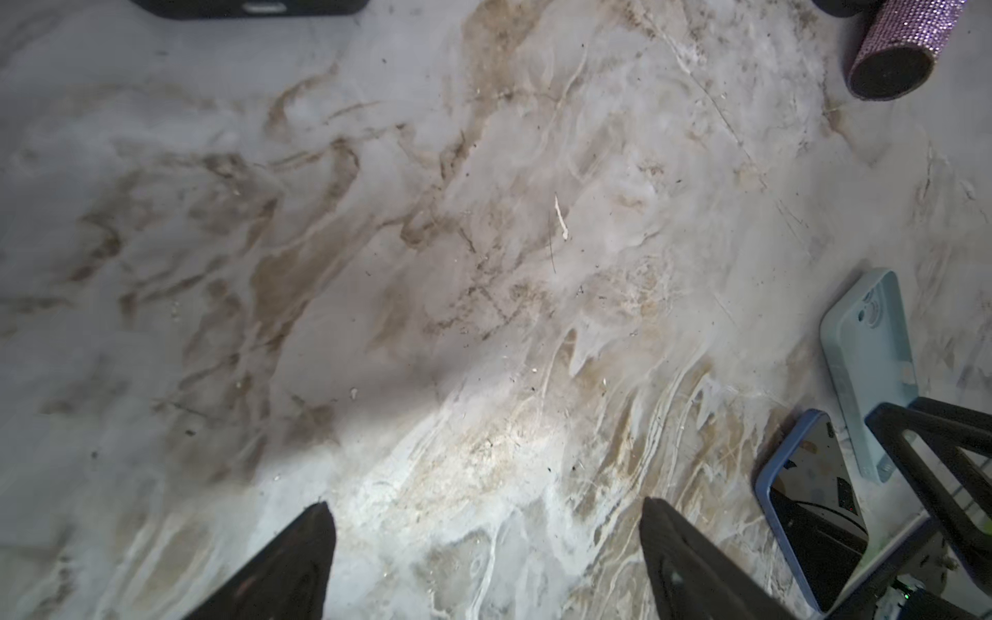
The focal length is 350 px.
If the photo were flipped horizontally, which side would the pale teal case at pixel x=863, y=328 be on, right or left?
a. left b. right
a. left
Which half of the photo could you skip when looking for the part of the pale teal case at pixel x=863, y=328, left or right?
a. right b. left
b. left
